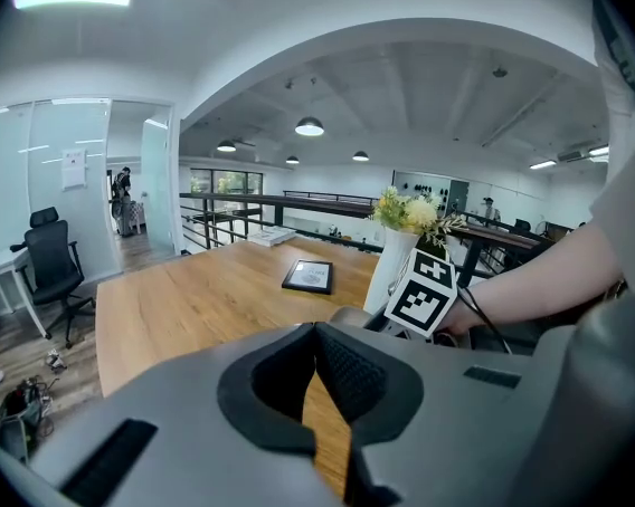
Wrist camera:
camera-to-point (265, 309) distance:
0.42 m.
more distant: point (350, 188) or point (453, 323):
Point (350, 188).
greater camera distance (point (199, 338), point (264, 117)):
Point (264, 117).
greater camera distance (point (329, 113), point (158, 195)):
Point (329, 113).
